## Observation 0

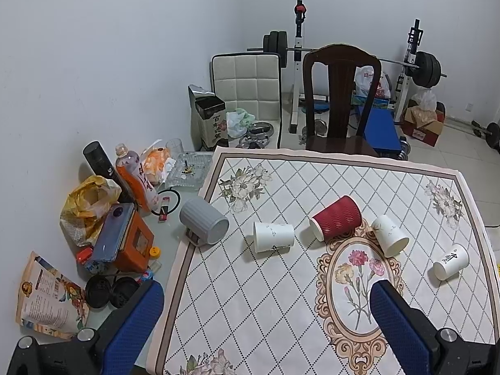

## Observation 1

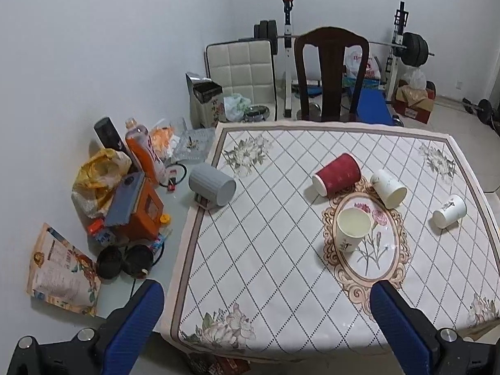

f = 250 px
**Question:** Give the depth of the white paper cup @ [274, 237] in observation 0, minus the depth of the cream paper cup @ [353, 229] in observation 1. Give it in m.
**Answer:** 0.073 m

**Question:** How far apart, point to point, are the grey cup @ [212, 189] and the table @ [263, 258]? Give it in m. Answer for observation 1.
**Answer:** approximately 0.203 m

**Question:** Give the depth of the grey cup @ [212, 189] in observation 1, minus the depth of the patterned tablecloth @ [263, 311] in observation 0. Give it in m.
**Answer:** 0.092 m

